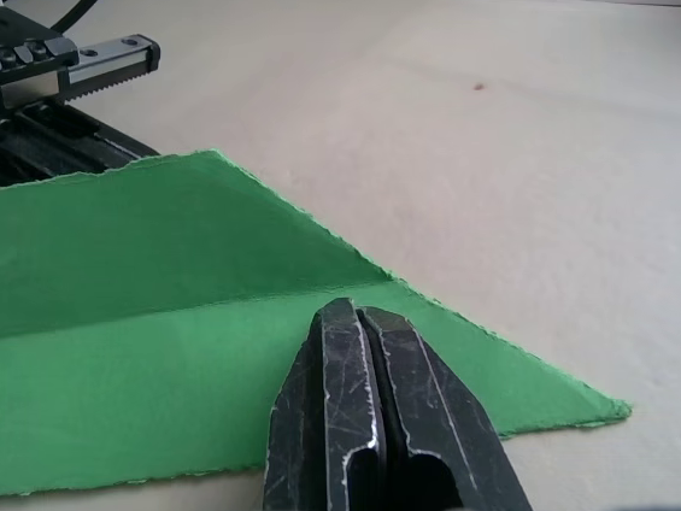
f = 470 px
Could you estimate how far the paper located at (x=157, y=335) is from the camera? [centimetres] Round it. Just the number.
12
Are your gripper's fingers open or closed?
They are closed, or very nearly so.
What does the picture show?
A black gripper is in front of a creased green sheet lying on a pale surface, with some black and silver machinery at the upper left.
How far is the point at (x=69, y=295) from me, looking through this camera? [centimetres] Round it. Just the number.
12
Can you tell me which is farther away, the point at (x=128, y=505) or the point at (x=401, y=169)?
point at (x=401, y=169)
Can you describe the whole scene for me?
My dark, scratched gripper fingers reach in from the bottom of the view, over a green sheet with rough edges and a crease across it. The sheet rests on a plain, pale surface with a small reddish-brown speck on it. At the upper left there is a black and silver mechanism with a toothed strip.
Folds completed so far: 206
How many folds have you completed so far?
206 folds
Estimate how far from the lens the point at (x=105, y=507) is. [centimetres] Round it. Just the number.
9
